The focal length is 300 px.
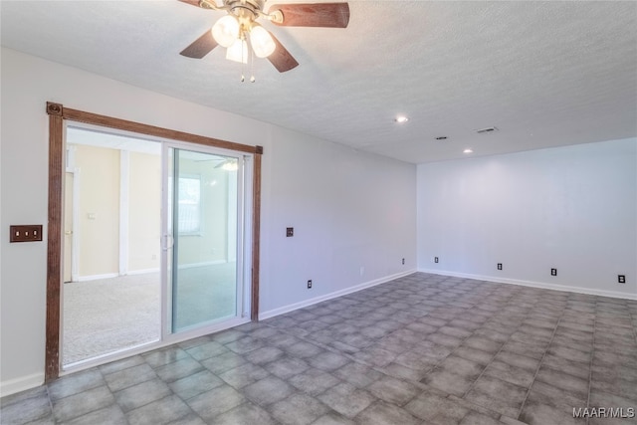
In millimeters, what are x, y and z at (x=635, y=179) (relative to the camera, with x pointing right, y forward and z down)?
(4844, 4621, -502)

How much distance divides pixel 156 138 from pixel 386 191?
4258 millimetres

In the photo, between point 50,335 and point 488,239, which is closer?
point 50,335

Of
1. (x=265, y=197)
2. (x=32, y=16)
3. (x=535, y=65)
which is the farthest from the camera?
(x=265, y=197)

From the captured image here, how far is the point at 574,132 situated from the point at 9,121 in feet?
20.3

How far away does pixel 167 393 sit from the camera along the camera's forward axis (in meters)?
2.23

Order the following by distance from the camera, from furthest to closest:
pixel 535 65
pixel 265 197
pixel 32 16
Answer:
pixel 265 197
pixel 535 65
pixel 32 16

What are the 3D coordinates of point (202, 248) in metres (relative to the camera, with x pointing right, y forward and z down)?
(-1.31, 3.41, 0.40)

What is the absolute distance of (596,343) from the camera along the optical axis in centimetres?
307

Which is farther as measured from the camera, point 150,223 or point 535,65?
point 150,223

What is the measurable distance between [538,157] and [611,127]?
1.41 m

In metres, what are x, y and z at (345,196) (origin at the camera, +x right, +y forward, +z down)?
(0.46, 5.03, -0.26)

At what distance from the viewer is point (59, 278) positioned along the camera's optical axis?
242 cm

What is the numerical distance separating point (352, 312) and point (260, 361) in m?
1.69

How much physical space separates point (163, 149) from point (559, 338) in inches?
179

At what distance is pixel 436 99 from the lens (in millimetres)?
2992

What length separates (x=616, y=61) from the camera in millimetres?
2229

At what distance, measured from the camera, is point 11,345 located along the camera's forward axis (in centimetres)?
220

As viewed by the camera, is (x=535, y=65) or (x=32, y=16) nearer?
(x=32, y=16)

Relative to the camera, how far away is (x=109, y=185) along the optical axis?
5984mm

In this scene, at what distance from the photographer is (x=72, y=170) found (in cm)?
554

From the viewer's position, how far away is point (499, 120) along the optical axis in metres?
3.67

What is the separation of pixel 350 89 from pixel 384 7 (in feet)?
3.68
